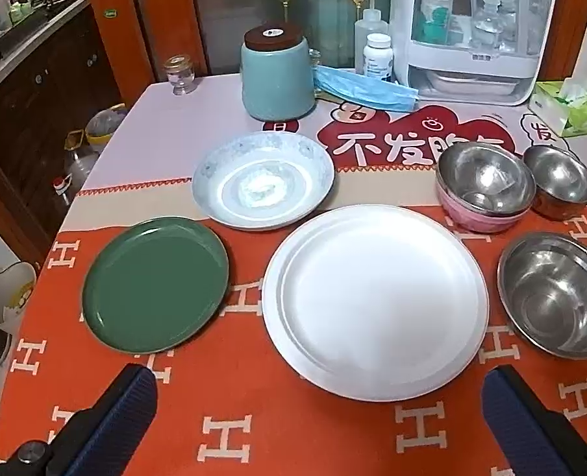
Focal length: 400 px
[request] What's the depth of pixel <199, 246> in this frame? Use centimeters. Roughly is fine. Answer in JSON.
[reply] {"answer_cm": 44}
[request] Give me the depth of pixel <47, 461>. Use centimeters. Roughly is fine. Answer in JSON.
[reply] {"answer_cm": 6}
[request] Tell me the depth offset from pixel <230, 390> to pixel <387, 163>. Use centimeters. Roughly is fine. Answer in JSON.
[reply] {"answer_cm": 18}
